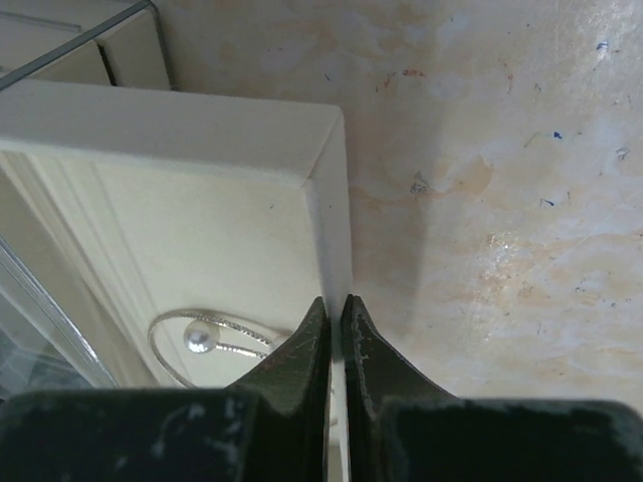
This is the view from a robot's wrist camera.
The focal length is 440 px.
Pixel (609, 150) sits 6.4 inches from the camera.
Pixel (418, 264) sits 9.5 inches from the camera.
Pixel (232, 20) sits 6.9 inches from the camera.
